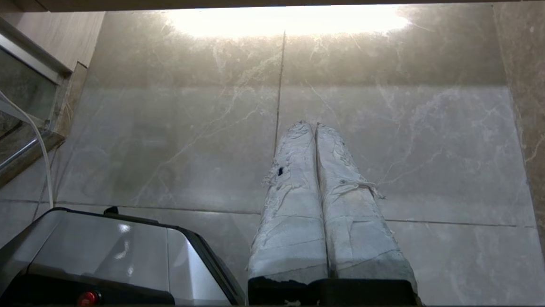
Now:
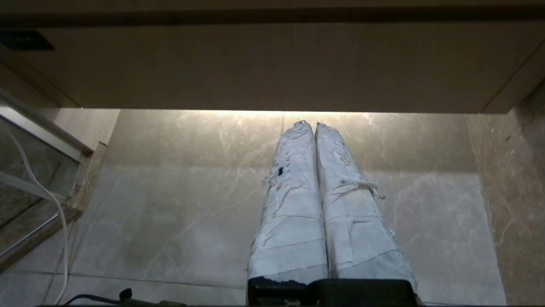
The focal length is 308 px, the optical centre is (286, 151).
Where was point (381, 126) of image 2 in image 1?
[397, 38]
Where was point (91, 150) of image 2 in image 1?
[69, 70]
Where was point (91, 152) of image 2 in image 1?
[69, 73]
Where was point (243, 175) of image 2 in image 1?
[241, 94]
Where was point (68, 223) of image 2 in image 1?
[49, 150]
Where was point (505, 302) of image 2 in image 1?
[534, 220]
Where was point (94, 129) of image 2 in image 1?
[70, 45]
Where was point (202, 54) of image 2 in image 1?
out of view
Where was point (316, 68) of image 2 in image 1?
out of view
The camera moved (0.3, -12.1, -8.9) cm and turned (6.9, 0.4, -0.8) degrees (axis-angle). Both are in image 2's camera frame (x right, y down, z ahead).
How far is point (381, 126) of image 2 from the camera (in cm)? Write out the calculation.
In image 1: (397, 38)
Lens distortion: small
Without the rotation = (397, 38) rotated by (-6.9, -0.4, 0.8) degrees = (392, 80)
Shift in y = 80 - 126 = -46 px
Pixels from centre = 80 - 151 = -71 px
Depth = (focal length * move down - pixels from centre * move ahead) / shift = (308 * (-12.1) - (-71) * (-8.9)) / (-46) = (-3726.8 - 631.9) / (-46) = -4358.7 / (-46) = 94.8 cm
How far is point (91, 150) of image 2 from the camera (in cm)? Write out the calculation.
In image 1: (69, 70)
Lens distortion: small
Without the rotation = (69, 70) rotated by (-6.9, -0.4, 0.8) degrees = (72, 105)
Shift in y = 105 - 150 = -45 px
Pixels from centre = 105 - 151 = -46 px
Depth = (focal length * move down - pixels from centre * move ahead) / shift = (308 * (-12.1) - (-46) * (-8.9)) / (-45) = (-3726.8 - 409.4) / (-45) = -4136.2 / (-45) = 91.9 cm
